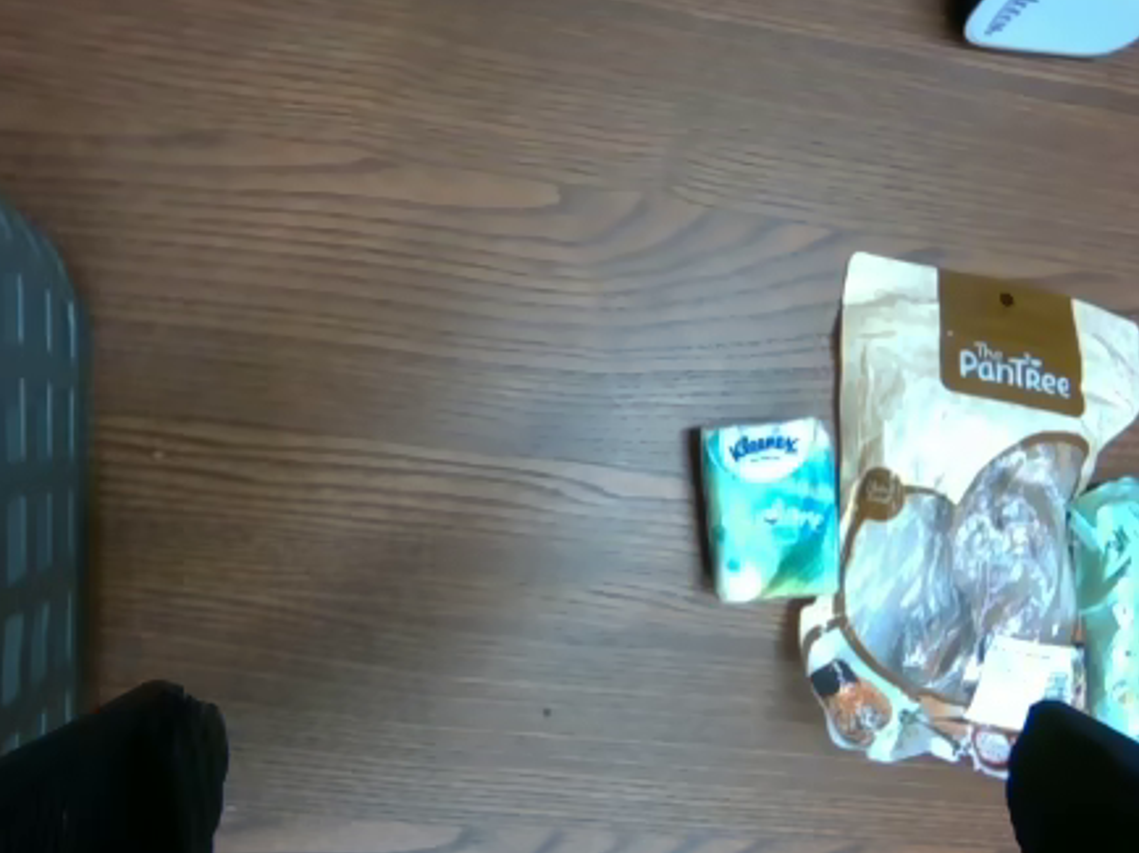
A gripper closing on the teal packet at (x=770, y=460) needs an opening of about 5.4 cm.
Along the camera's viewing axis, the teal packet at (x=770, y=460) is 35.9 cm out.
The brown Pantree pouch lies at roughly 38.1 cm from the camera.
